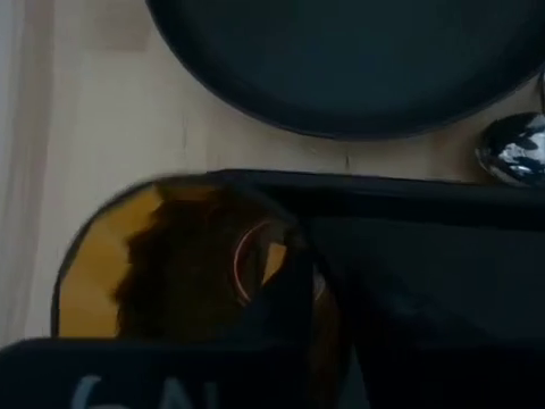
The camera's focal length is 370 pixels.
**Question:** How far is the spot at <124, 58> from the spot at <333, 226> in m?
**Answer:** 0.176 m

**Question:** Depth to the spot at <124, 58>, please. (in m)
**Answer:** 0.249 m

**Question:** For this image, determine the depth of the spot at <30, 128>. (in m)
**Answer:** 0.260 m

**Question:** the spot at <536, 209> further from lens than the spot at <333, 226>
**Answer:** no

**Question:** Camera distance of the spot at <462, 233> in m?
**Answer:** 0.189 m

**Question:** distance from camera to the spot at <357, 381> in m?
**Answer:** 0.193 m

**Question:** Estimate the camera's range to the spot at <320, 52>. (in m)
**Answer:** 0.212 m

